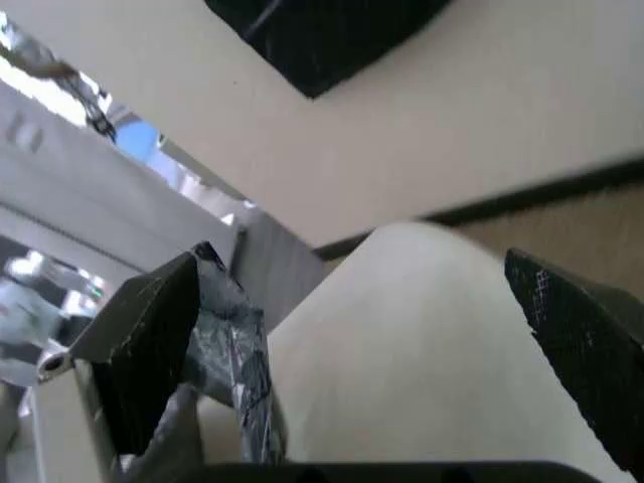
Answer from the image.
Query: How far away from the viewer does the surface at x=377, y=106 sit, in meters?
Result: I'd estimate 0.522 m.
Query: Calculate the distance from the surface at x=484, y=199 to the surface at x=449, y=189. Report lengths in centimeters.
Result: My estimate is 6.9 cm.
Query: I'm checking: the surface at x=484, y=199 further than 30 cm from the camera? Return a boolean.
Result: true
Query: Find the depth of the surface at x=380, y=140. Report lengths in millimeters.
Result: 576 mm from the camera.
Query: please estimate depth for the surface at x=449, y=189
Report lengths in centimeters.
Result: Approximately 63.5 cm.
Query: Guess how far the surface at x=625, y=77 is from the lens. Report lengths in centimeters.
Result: It's about 39.4 cm away.
